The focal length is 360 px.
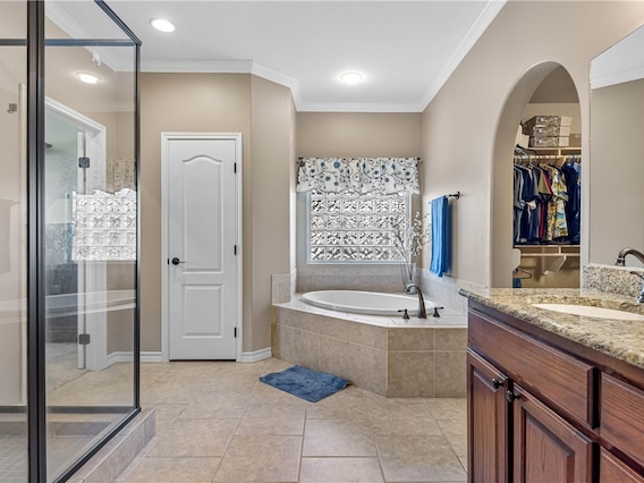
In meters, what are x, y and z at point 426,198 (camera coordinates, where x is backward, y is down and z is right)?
(-4.13, -0.49, 1.20)

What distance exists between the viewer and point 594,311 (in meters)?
1.30

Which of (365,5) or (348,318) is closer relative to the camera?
(365,5)

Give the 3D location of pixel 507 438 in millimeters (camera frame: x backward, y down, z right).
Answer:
(-1161, 634, 598)

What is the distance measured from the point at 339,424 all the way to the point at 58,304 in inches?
68.1

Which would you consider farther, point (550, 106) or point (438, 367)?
point (550, 106)

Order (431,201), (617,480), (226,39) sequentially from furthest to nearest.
(431,201) > (226,39) > (617,480)

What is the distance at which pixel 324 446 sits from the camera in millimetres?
2031

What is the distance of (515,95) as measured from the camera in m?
2.24

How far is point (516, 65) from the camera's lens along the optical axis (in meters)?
2.17

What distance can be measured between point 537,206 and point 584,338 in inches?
94.2

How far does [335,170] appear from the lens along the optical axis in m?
4.26

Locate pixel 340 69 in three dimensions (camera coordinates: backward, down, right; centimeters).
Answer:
(-341, -162, 18)

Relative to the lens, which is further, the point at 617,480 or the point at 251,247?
the point at 251,247

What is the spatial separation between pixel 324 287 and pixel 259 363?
1.26 metres

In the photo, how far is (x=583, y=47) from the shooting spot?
1625 millimetres

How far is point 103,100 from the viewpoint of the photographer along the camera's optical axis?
241cm

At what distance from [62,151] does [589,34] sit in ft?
8.76

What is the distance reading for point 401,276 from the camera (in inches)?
168

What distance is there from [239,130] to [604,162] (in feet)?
9.13

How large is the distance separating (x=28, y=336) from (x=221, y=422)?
129 centimetres

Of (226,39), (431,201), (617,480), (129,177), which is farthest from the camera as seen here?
(431,201)

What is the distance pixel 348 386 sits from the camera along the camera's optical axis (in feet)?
9.27
